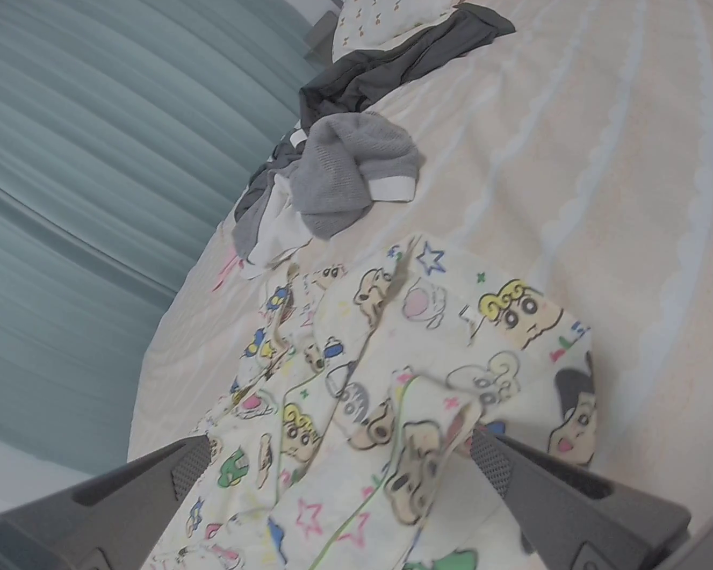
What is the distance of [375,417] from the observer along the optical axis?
0.167m

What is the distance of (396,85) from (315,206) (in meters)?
0.357

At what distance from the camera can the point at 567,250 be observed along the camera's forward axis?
0.145 meters

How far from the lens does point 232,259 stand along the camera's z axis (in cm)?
63.8

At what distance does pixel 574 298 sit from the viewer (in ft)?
0.424

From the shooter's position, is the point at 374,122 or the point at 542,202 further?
the point at 374,122

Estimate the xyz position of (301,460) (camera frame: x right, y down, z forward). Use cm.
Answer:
(-4.0, 13.3, 18.6)

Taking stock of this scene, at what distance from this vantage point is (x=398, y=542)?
0.356ft

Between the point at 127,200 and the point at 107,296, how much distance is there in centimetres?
51.7

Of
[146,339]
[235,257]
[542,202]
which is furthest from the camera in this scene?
[146,339]

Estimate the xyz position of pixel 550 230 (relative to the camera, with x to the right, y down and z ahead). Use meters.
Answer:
(0.124, -0.035, 0.158)

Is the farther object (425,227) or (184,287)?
(184,287)

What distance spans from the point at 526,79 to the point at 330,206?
265 millimetres

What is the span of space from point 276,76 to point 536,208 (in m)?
1.655

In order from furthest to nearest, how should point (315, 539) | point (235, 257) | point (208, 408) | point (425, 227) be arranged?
point (235, 257) → point (208, 408) → point (425, 227) → point (315, 539)

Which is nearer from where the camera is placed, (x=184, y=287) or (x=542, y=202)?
(x=542, y=202)

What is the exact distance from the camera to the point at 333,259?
31.3cm

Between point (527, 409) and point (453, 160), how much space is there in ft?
0.772

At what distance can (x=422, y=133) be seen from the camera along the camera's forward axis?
328 millimetres

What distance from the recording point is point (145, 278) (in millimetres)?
1213

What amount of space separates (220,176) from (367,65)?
3.630 feet

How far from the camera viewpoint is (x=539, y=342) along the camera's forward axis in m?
0.126

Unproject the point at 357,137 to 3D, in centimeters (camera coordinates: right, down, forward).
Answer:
(0.3, -15.2, 27.1)
